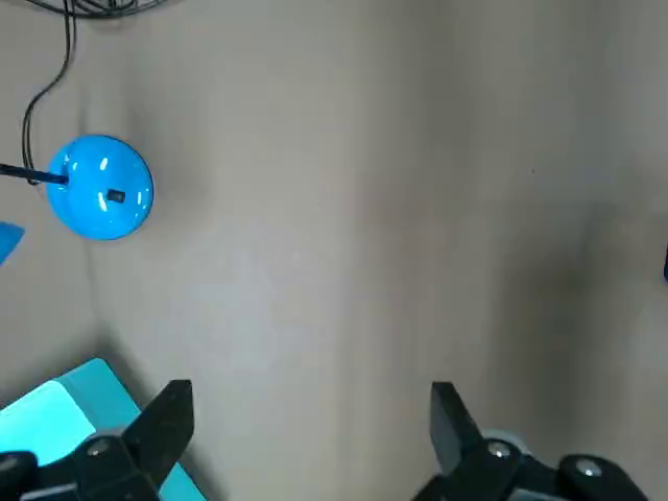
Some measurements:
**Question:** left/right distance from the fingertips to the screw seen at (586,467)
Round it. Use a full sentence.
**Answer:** The left-right offset of the screw seen at (586,467) with respect to the end effector is 0.06 m to the right.

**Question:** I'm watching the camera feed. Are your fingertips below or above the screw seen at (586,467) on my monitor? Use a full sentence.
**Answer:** The fingertips appear above the screw seen at (586,467) in the camera image.

